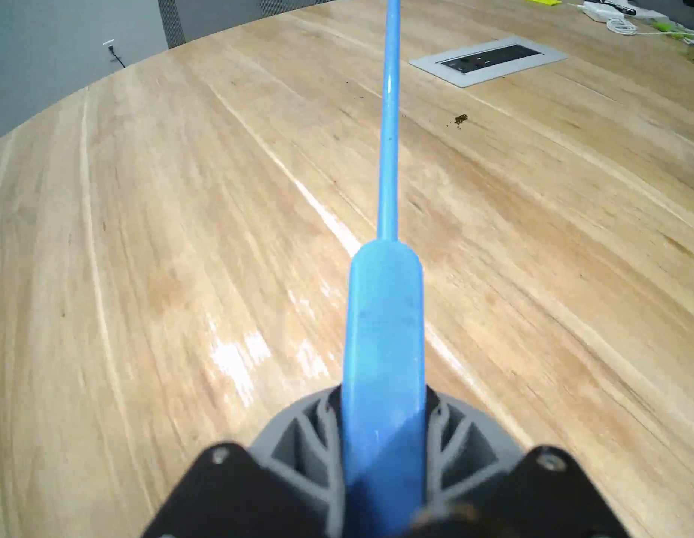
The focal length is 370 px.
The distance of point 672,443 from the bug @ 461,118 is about three hundred seventy-six millimetres.
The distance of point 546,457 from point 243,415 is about one hundred eighty-four millimetres.
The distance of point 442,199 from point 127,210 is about three hundred ten millimetres.
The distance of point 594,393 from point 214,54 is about seven hundred eighty-four millimetres.
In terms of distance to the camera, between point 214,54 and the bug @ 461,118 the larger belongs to point 214,54.
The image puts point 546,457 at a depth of seventy-two millimetres.
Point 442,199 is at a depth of three hundred twenty millimetres.
